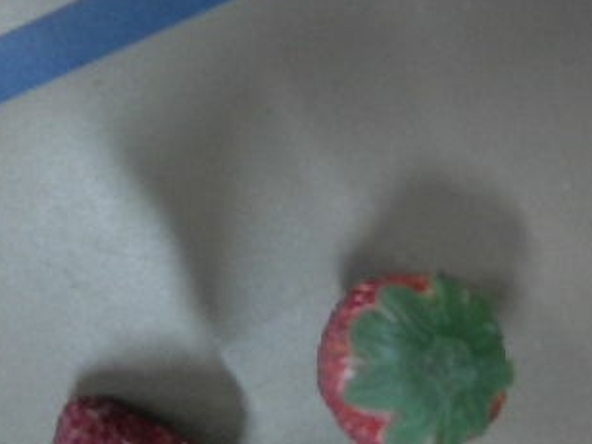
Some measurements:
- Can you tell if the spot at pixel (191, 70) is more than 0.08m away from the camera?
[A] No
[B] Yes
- [B] Yes
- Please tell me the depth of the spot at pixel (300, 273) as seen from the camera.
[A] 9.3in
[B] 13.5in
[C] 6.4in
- [C] 6.4in
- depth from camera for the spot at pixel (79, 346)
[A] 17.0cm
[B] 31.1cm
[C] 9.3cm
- [A] 17.0cm
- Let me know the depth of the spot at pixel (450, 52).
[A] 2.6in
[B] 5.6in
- [B] 5.6in
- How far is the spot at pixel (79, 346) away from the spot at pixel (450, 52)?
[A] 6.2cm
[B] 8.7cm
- [B] 8.7cm
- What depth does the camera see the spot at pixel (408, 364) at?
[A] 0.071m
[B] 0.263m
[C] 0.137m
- [C] 0.137m
